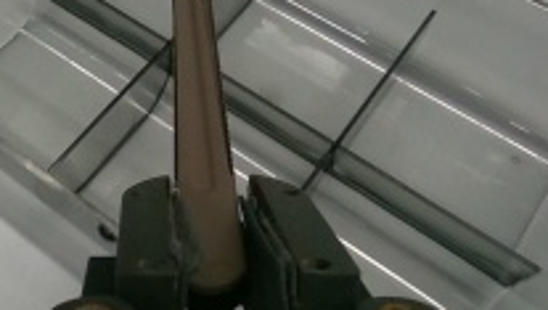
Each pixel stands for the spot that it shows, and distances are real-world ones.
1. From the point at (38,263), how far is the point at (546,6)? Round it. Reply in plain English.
Approximately 0.16 metres.
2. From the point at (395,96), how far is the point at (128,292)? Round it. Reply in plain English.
Approximately 0.15 metres.
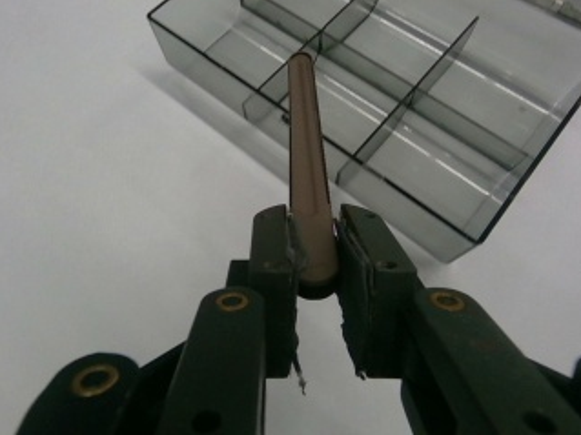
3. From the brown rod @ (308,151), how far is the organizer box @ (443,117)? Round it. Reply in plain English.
Approximately 0.10 metres.
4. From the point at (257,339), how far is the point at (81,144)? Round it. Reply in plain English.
Approximately 0.20 metres.
